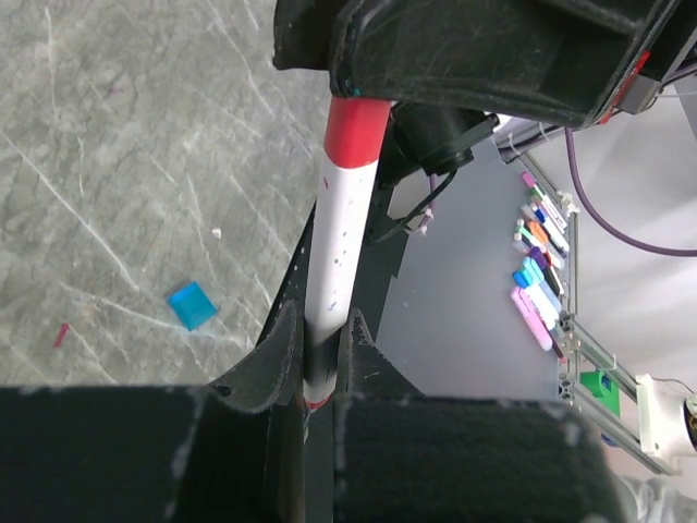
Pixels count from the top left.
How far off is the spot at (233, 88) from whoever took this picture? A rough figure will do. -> 41cm
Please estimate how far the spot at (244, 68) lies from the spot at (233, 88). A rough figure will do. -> 3cm
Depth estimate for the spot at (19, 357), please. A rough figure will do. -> 26cm
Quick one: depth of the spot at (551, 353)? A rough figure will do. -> 69cm
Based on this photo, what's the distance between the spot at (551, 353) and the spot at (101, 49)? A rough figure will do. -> 71cm
